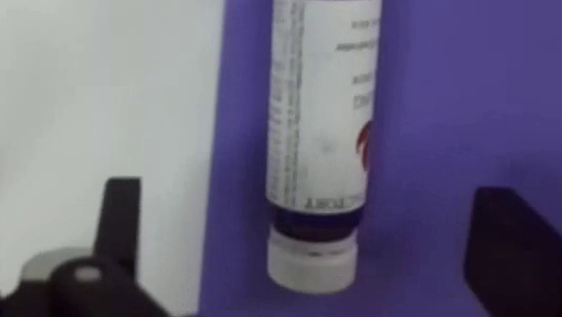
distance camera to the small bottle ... 19.0 centimetres
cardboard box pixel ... no cardboard box in this image
